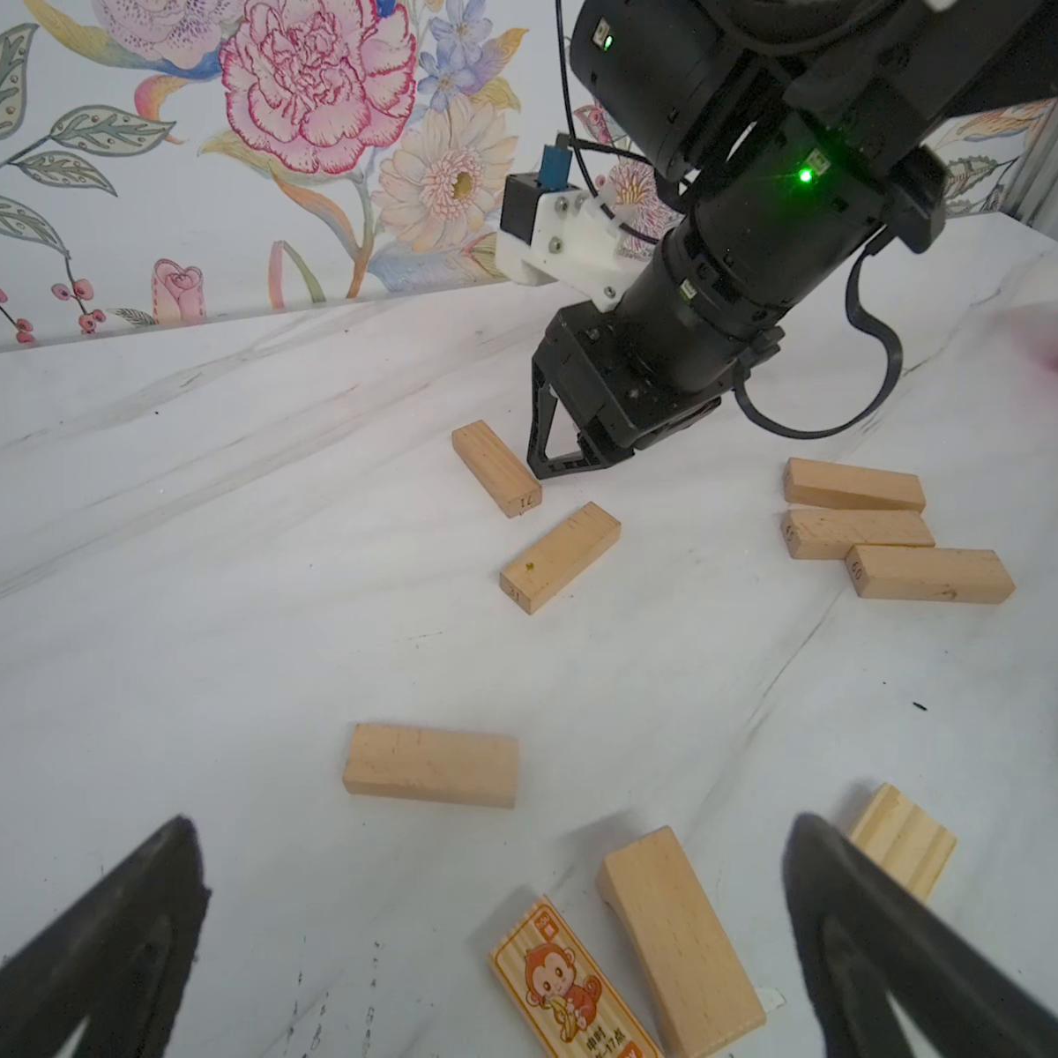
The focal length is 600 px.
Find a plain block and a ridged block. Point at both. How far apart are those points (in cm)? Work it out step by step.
Plain block: at (678, 935), depth ~ 20.3 cm
Ridged block: at (903, 838), depth ~ 23.6 cm
Gap across the image ~ 10.1 cm
Depth gap = 23.6 - 20.3 = 3.3 cm
Distance = sqrt(gap across the image**2 + depth gap**2) = sqrt(10.1**2 + 3.3**2) = 10.6 cm
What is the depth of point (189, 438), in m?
0.431
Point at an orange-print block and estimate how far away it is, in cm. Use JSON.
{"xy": [559, 984], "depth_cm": 20.7}
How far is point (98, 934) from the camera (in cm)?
7.1
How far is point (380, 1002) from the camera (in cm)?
21.7
